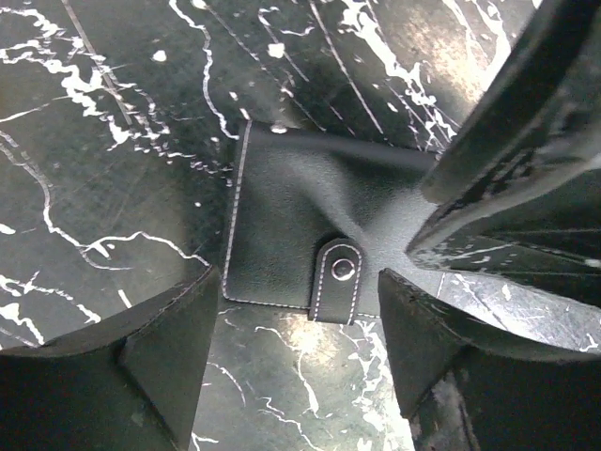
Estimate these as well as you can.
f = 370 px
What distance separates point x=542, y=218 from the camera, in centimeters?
8.4 centimeters
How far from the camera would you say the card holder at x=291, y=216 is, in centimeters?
15.6 centimeters
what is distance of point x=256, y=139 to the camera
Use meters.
0.152 meters
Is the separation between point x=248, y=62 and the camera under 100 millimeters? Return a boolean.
False
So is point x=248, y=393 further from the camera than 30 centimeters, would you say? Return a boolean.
False
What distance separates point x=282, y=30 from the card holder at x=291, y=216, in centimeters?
7.9 centimeters
